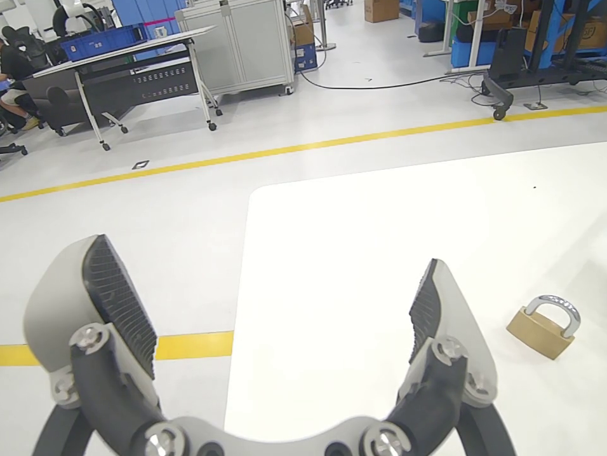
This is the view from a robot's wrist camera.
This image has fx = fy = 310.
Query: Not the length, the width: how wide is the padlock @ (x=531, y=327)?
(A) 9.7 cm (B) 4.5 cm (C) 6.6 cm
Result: B
